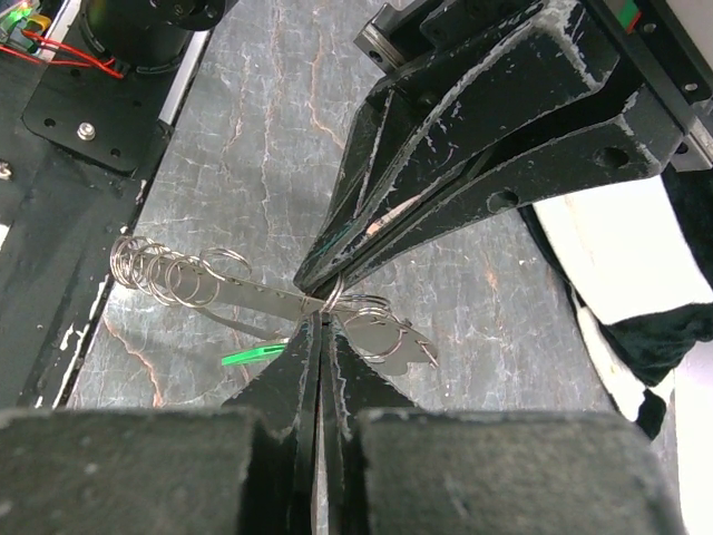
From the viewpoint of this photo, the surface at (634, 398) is 58 cm away.
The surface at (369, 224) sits 16 cm from the camera.
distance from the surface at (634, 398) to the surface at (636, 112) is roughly 57 cm
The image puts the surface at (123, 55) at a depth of 30 cm.
